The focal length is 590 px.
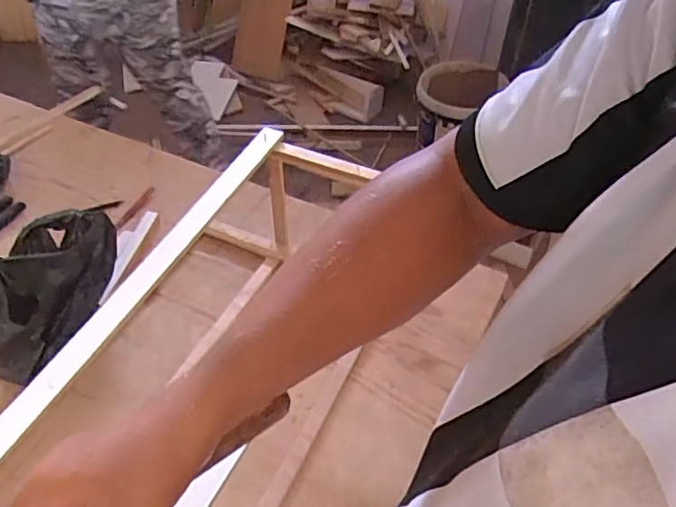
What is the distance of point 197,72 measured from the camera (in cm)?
262.9

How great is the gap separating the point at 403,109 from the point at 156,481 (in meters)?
2.285

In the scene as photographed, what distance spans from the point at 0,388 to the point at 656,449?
2.557ft

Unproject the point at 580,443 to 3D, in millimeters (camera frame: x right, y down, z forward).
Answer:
(111, 87, 275)

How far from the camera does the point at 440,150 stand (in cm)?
40.0

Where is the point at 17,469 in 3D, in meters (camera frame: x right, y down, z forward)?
(-0.389, 0.262, 0.707)

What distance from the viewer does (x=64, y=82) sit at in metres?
1.788

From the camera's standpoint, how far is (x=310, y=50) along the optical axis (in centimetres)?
238.0

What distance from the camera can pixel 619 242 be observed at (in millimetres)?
297

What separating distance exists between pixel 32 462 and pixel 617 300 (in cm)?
69.9

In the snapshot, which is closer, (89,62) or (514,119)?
(514,119)

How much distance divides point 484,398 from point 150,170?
829 mm

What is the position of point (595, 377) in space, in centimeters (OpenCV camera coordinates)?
(11.5, 5.6, 26.9)

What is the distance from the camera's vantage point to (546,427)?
0.293m

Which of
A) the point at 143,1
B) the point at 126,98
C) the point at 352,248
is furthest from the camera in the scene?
the point at 126,98

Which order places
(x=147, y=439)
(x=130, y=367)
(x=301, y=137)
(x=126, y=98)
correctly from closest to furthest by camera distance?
(x=147, y=439) < (x=130, y=367) < (x=126, y=98) < (x=301, y=137)

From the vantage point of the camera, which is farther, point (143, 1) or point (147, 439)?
point (143, 1)

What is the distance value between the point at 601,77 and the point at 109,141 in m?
1.049

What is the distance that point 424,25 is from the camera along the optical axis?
2.482m

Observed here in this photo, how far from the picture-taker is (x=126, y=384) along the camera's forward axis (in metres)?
0.780

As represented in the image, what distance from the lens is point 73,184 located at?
1062mm

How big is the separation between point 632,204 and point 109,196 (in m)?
0.939

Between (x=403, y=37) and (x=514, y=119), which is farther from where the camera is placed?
(x=403, y=37)
